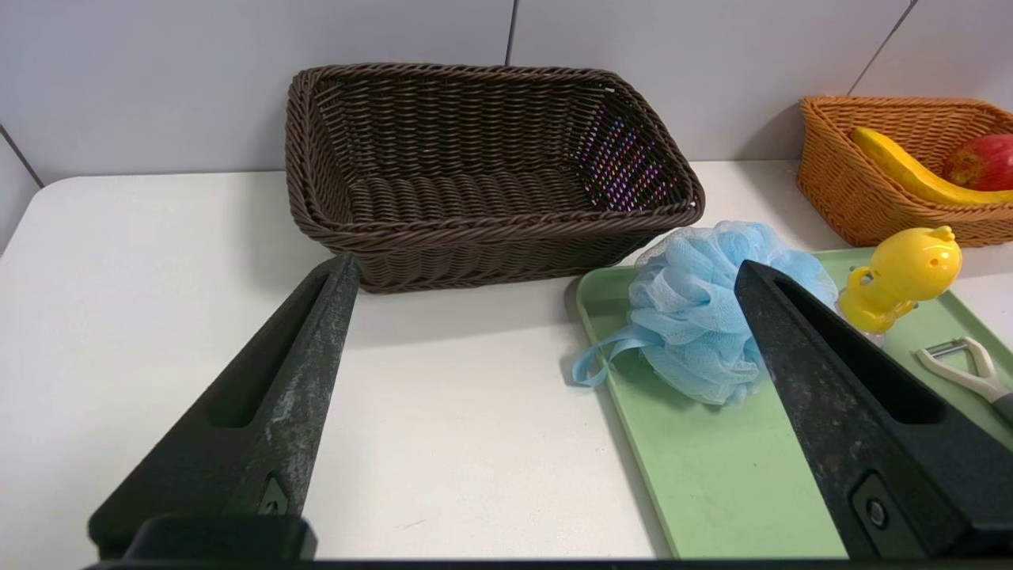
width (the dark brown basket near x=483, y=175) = 188 millimetres.
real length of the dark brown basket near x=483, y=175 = 292 millimetres.
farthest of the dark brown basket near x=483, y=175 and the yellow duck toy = The dark brown basket.
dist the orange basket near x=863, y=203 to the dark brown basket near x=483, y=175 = 372 millimetres.
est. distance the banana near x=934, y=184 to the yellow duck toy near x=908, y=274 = 285 millimetres.
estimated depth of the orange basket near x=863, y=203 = 493 millimetres.
